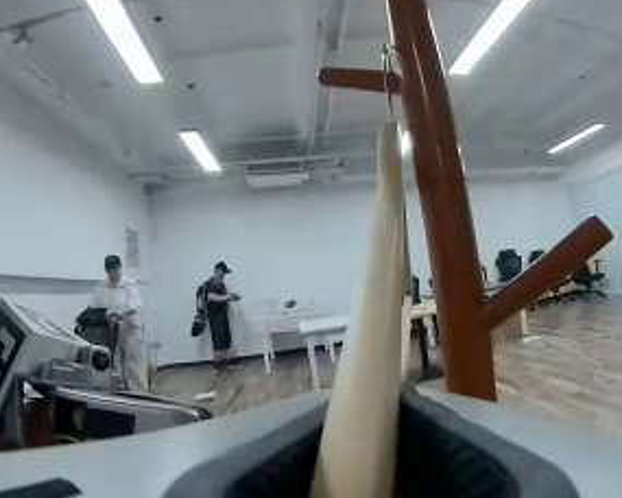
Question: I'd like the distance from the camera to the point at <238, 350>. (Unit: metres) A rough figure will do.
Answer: 5.1 m

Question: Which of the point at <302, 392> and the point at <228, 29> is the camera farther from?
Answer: The point at <302, 392>

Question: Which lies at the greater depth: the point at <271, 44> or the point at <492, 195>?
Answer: The point at <492, 195>

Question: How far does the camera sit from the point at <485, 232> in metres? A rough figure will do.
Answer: 5.1 m

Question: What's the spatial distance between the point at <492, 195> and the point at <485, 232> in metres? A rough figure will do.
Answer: 0.7 m

